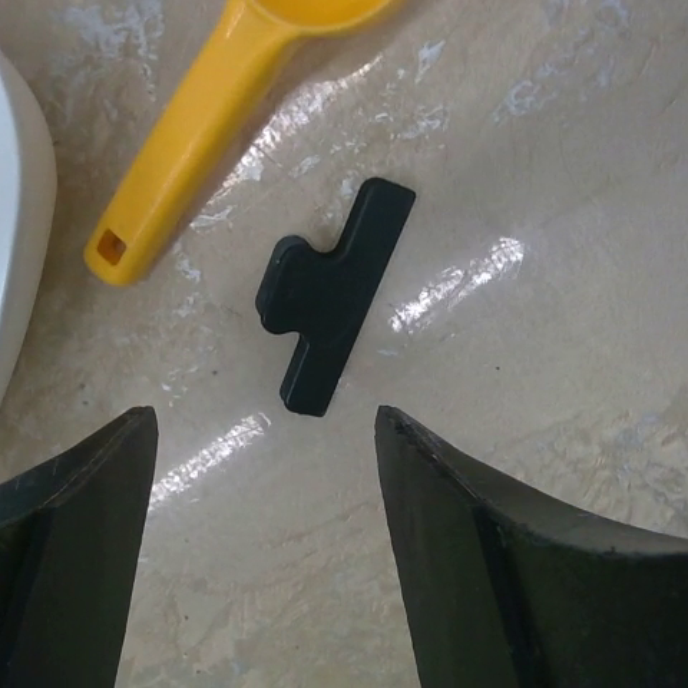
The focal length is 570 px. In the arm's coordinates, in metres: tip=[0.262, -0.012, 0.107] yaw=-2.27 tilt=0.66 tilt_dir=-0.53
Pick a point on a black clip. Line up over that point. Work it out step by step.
Black clip: at (330, 294)
Spot straight below the gripper: (295, 347)
Error right in the image ≈ 0.013 m
Error up in the image ≈ 0.023 m
Image right, in the arm's axes = (cos(yaw), sin(yaw)) = (cos(-2.27), sin(-2.27)) = (-0.644, -0.765)
Image up, in the arm's axes = (-sin(yaw), cos(yaw)) = (0.765, -0.644)
Move = error right · image right + error up · image up = 0.013 · (-0.644, -0.765) + 0.023 · (0.765, -0.644) = (0.009, -0.025) m
Goal = tip + move = (0.262, -0.012) + (0.009, -0.025) = (0.271, -0.037) m
Length of the move = √(0.009² + (-0.025)²) = 0.027 m
Already lined up (within 0.02 m)? 0.027 ≥ 0.02, so no
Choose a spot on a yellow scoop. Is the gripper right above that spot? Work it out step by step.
Yellow scoop: at (215, 129)
Spot straight below the gripper: (295, 347)
Error right in the image ≈ -0.025 m
Error up in the image ≈ 0.081 m
Image right, in the arm's axes = (cos(yaw), sin(yaw)) = (cos(-2.27), sin(-2.27)) = (-0.644, -0.765)
Image up, in the arm's axes = (-sin(yaw), cos(yaw)) = (0.765, -0.644)
Move = error right · image right + error up · image up = -0.025 · (-0.644, -0.765) + 0.081 · (0.765, -0.644) = (0.078, -0.033) m
Goal = tip + move = (0.262, -0.012) + (0.078, -0.033) = (0.340, -0.045) m
Length of the move = √(0.078² + (-0.033)²) = 0.085 m
Lined up (within 0.02 m)? 0.085 ≥ 0.02, so no
